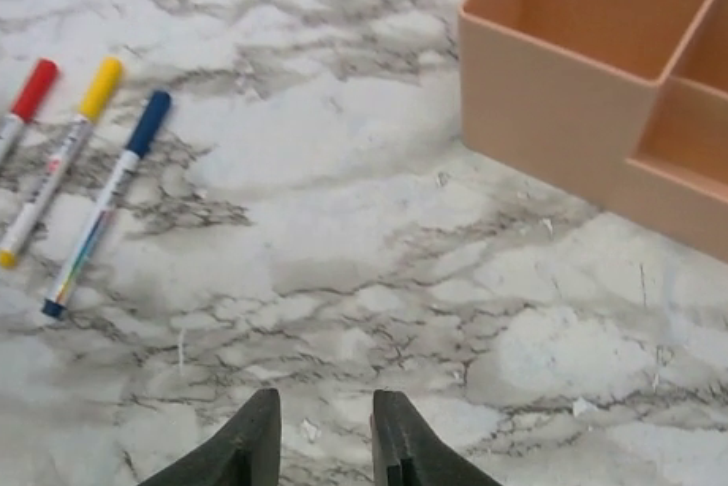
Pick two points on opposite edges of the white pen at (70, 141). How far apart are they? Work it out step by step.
Physical size ~ 14.1 cm
Endpoints: (1, 266), (117, 60)
Size in pixels = sqrt((117 - 1)**2 + (266 - 60)**2) = 236 px
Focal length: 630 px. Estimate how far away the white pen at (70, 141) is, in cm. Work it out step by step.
Depth = focal length * physical size / size in pixels = 630 * 14.1 / 236 = 37.6 cm
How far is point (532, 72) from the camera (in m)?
0.248
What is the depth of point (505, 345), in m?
0.287
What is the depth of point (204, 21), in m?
0.386
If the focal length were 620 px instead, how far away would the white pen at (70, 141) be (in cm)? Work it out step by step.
Depth = focal length * physical size / size in pixels = 620 * 14.1 / 236 = 37.0 cm
